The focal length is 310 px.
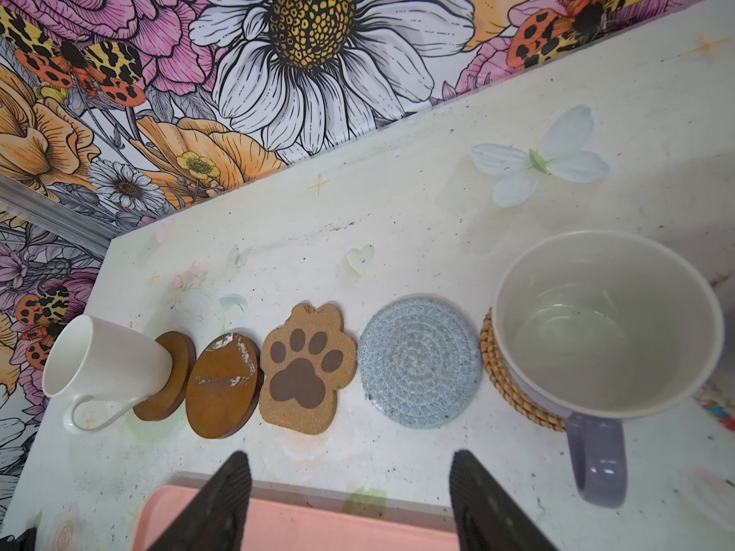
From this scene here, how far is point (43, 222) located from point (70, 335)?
1.332 feet

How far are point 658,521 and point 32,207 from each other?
0.905m

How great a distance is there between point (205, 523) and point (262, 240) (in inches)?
15.13

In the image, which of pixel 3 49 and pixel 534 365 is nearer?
pixel 534 365

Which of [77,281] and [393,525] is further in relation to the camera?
[77,281]

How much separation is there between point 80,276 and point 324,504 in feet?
2.251

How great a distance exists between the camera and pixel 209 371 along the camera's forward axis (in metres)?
0.348

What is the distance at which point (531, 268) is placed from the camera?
186 mm

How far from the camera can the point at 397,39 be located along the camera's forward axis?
34.4 cm

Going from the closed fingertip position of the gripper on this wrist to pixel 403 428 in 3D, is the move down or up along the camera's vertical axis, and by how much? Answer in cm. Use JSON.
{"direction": "down", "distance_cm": 6.4}

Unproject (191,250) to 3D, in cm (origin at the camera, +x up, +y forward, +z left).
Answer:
(3.7, 48.0, 28.3)

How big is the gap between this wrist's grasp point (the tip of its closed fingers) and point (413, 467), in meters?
0.173

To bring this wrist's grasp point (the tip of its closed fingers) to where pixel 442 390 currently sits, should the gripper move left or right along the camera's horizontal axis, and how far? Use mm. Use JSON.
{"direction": "right", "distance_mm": 64}

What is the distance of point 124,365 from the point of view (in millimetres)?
316

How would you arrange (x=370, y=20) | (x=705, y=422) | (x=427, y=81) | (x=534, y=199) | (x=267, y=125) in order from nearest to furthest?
(x=705, y=422), (x=534, y=199), (x=370, y=20), (x=427, y=81), (x=267, y=125)

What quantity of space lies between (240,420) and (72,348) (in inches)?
8.46

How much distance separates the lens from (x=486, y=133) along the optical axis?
1.102 ft

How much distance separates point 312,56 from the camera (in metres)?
0.356

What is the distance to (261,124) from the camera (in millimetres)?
431

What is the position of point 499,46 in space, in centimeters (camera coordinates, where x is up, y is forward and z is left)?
(23.1, 35.3, -14.2)

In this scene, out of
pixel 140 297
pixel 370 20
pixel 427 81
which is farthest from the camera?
pixel 140 297

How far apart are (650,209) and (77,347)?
56.5 cm

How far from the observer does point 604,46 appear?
320mm

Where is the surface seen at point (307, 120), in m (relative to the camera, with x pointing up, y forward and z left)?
(0.196, 0.426, 0.084)

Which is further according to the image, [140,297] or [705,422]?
[140,297]

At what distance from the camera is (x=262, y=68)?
36.7cm

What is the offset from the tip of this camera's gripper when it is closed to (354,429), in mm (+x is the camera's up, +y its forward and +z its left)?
(-72, 174, 7)
